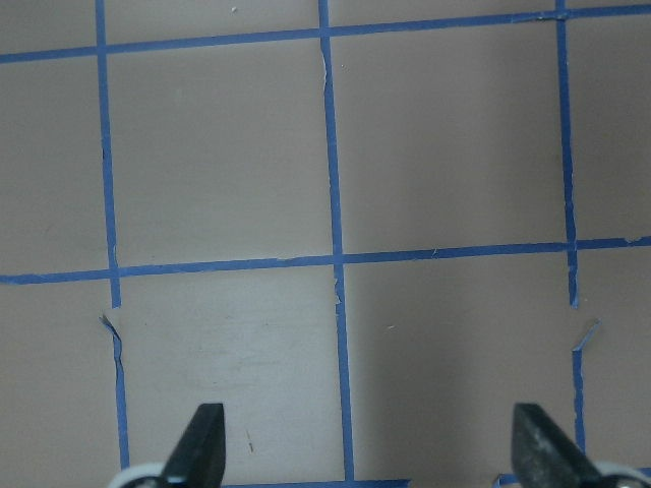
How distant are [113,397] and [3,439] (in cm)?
13.4

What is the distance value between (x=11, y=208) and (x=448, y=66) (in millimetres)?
492

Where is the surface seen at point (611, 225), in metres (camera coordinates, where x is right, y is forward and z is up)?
(0.292, 0.486, 0.021)

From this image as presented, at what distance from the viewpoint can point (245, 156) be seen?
1.643 ft

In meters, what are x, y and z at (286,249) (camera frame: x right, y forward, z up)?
(-0.044, 0.500, -0.004)

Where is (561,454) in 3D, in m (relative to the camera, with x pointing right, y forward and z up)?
(0.057, 0.115, -0.051)

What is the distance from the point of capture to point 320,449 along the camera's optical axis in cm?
50.1

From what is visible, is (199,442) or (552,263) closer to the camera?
(199,442)

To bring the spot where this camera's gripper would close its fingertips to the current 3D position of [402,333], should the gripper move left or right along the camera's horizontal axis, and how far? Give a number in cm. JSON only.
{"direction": "right", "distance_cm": 6.5}

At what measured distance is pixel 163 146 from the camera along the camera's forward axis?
0.504 m

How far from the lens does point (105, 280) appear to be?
509mm

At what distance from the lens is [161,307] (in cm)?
50.6

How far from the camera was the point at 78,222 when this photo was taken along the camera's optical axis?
1.670 feet

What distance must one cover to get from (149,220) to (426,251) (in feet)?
0.976

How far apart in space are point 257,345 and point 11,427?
0.945 ft

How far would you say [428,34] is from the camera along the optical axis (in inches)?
19.34

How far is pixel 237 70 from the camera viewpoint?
0.500 m

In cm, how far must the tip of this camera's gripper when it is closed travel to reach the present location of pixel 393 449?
37.7

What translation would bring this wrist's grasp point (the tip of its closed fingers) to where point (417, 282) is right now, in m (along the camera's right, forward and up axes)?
(0.081, 0.334, 0.019)

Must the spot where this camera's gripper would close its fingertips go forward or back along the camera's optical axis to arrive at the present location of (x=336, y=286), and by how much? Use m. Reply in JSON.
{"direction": "forward", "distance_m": 0.338}

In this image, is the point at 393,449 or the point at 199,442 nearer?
the point at 199,442

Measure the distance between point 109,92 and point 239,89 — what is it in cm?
14.1

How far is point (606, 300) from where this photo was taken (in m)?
0.487

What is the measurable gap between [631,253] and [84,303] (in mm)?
578
